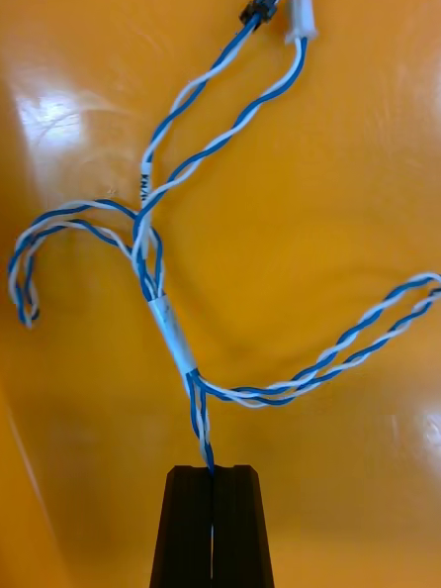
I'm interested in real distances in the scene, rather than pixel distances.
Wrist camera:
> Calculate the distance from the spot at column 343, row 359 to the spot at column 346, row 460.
~37 mm
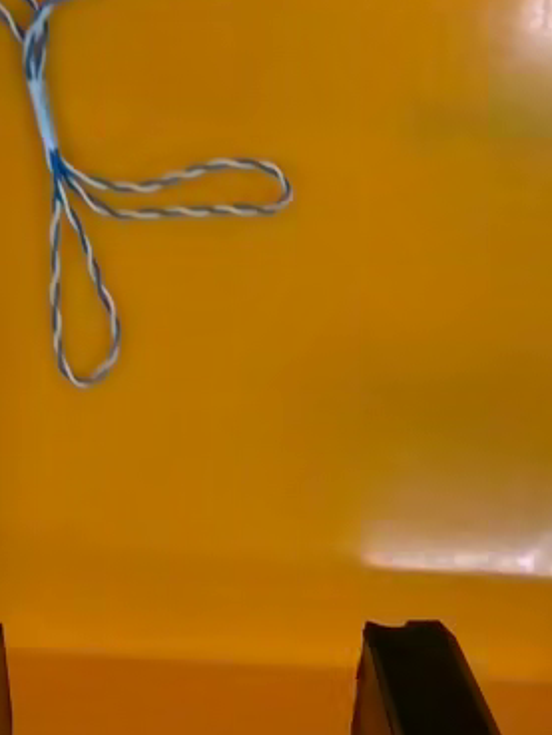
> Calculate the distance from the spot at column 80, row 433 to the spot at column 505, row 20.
~177 mm
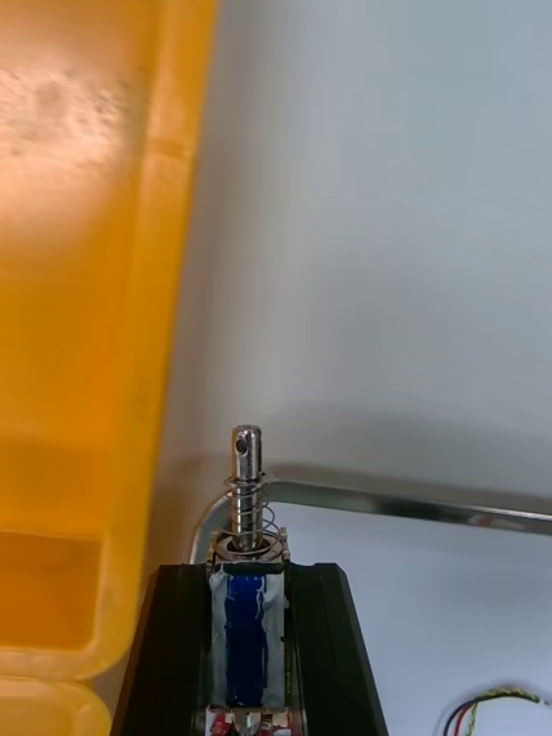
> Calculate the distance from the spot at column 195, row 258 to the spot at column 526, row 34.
~179 mm
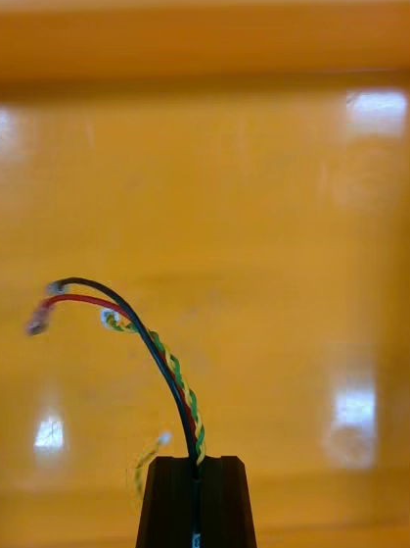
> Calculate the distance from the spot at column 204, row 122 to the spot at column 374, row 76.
~82 mm
